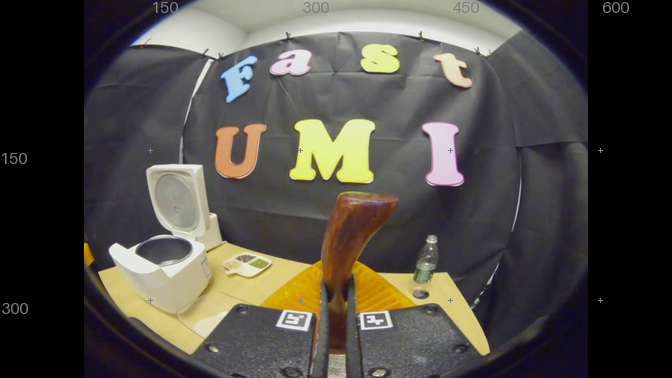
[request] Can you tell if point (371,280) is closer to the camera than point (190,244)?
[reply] Yep.
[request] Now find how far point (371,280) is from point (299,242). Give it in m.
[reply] 0.69 meters.
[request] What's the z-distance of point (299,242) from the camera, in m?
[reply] 0.75 meters.
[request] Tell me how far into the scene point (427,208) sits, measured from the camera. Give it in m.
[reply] 0.64 meters.
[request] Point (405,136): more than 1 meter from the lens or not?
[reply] Nope.
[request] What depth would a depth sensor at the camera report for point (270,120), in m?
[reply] 0.75 meters.
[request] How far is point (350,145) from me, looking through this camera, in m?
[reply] 0.71 meters.
